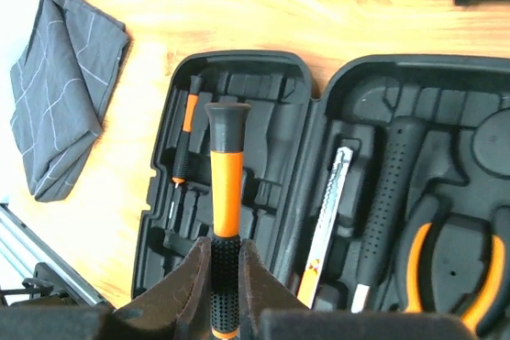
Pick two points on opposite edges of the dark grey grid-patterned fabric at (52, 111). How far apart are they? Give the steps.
Physical size: about 26.0 cm
Opposite edges: (29, 188), (86, 3)
Apparent size = sqrt((86 - 29)^2 + (188 - 3)^2) = 194 px
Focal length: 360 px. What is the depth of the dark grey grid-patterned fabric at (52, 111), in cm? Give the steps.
Depth = focal length * physical size / apparent size = 360 * 26.0 / 194 = 48.2 cm
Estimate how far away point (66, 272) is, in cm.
47.7
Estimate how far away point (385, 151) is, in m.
0.221
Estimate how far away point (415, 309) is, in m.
0.201
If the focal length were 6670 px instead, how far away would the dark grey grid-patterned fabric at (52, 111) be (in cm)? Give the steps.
Depth = focal length * physical size / apparent size = 6670 * 26.0 / 194 = 893.9 cm
